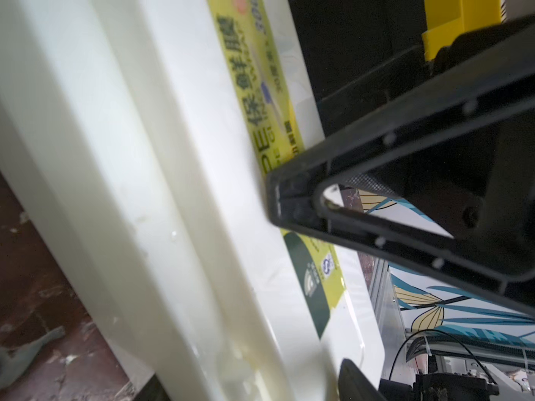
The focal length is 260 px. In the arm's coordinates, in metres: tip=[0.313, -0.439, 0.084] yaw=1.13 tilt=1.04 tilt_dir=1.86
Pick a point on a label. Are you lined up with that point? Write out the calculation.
Label: pixel (238, 16)
Spot straight below the gripper: (254, 371)
Gap right in the image ≈ -0.034 m
Gap up in the image ≈ 0.100 m
Image right, in the arm's axes = (cos(yaw), sin(yaw)) = (cos(1.13), sin(1.13)) = (0.427, 0.904)
Image up, in the arm's axes = (-sin(yaw), cos(yaw)) = (-0.904, 0.427)
Move = gap right * image right + gap up * image up = -0.034 * (0.427, 0.904) + 0.100 * (-0.904, 0.427) = (-0.105, 0.012) m
Target = tip + move = (0.313, -0.439) + (-0.105, 0.012) = (0.208, -0.427) m
Distance to move = sqrt((-0.105)^2 + 0.012^2) = 0.106 m
Lined up (within 0.02 m)? 0.106 >= 0.02, so no
